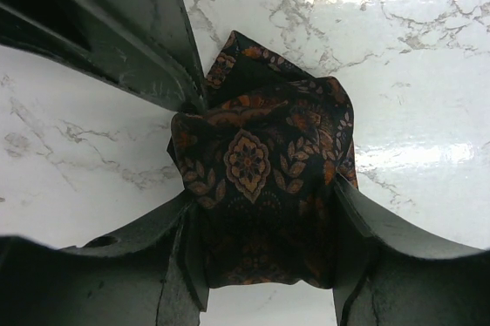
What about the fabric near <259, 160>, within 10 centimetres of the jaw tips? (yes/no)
yes
